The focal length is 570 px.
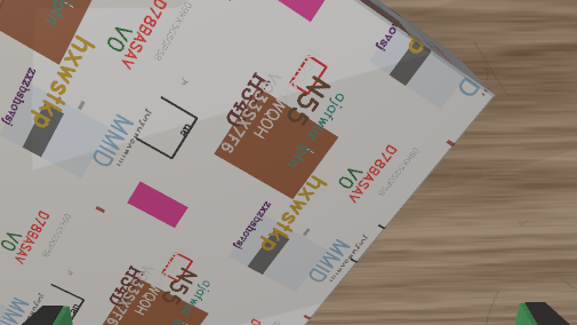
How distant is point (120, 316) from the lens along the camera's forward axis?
0.193 meters

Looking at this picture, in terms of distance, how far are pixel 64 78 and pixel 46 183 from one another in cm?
3.4

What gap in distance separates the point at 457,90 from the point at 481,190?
0.274ft

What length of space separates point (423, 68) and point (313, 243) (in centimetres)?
6.4

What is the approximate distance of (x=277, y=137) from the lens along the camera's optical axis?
16.6 centimetres

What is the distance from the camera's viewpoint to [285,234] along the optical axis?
0.179 m

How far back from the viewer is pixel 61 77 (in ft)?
0.523

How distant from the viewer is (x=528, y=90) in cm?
21.2

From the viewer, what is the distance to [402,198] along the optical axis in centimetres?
17.3

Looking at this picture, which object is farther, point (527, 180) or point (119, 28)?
point (527, 180)

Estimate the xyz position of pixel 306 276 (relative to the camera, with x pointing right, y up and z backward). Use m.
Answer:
(0.006, -0.037, -0.186)

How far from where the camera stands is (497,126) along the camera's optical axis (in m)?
0.218

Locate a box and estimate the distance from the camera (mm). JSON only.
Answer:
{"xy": [185, 149], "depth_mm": 168}

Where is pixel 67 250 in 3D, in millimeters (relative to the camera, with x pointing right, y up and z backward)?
(-69, -27, -183)

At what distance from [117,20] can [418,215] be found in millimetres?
142

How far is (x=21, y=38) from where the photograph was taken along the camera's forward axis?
155 mm
